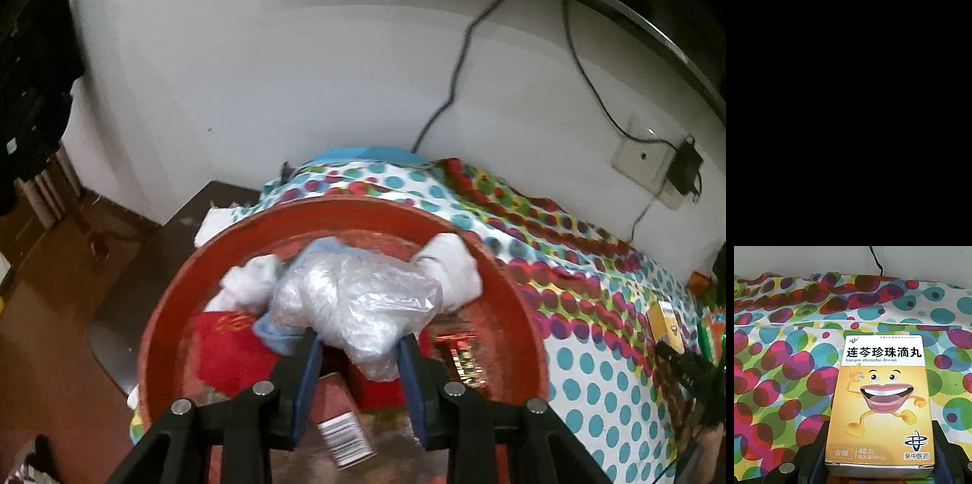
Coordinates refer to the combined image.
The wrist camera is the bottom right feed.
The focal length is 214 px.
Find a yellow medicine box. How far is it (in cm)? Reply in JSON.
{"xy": [880, 403], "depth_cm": 10.7}
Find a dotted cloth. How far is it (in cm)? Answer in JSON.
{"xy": [741, 379], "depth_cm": 16.1}
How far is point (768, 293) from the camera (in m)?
0.245
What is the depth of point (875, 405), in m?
0.106
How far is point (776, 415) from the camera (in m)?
0.138
